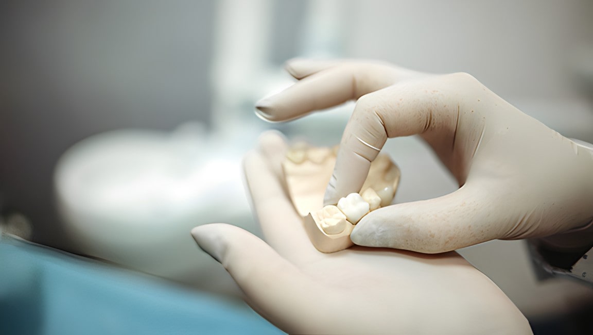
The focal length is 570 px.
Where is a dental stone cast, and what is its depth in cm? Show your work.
Location: (314, 184)
Opposite edges: (285, 182), (390, 203)
Size in pixels = √((390 − 285)² + (203 − 182)²) = 107 px
Physical size ≈ 4.8 cm
Distance = focal length × physical size / size in pixels = 570 × 4.8 / 107 = 25.6 cm
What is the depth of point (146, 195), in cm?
28.7
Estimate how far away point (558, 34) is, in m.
0.348
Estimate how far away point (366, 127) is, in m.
0.238
